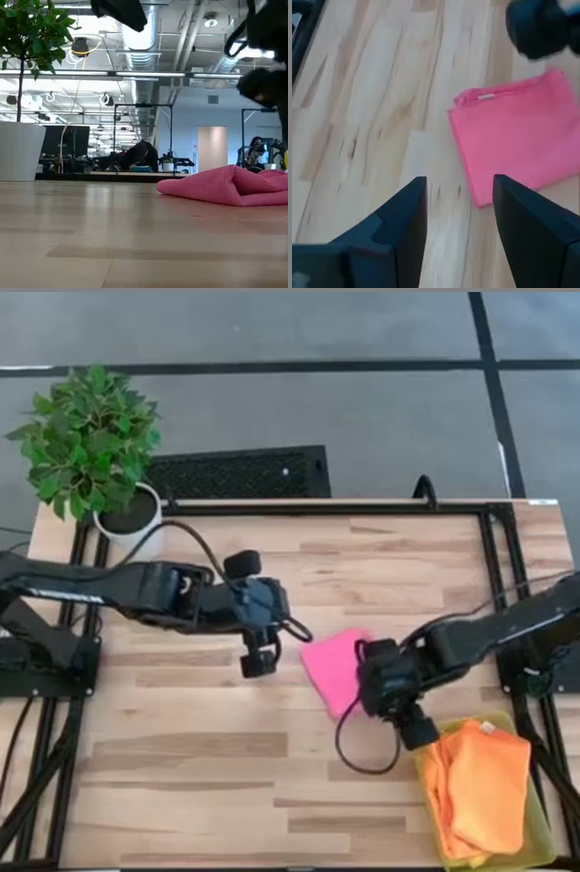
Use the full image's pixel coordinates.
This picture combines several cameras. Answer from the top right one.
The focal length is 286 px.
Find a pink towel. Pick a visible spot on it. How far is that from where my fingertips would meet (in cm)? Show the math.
Where the fingertips would meet: at (458, 188), depth ≈ 11.0 cm
Pink towel: at (526, 136), depth ≈ 35.2 cm
Forward = object depth − fingertip depth = 35.2 − 11.0 = 24.2 cm
Right of the fingertips ≈ 10.7 cm
Down from the fingertips ≈ -2.2 cm
Total distance = √(forward² + right² + down²) = √(24.2² + 10.7² + (-2.2)²) = 26.6 cm
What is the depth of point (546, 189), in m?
0.34
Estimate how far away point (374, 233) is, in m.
0.06
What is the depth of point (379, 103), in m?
0.43
